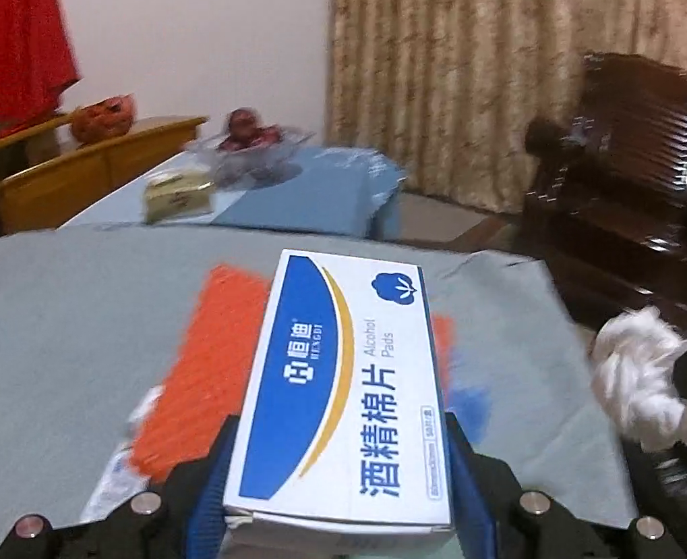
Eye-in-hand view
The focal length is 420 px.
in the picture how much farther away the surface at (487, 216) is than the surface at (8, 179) ~1187 millimeters
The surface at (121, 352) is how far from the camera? ~352 millimeters
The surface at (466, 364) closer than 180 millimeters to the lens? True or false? false
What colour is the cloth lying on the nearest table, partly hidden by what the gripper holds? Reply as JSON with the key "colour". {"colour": "orange"}
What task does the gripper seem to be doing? Picking up or moving a box
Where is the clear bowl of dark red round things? It is on the table with the blue covering in the background.
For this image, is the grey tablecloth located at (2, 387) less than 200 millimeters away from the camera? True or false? false
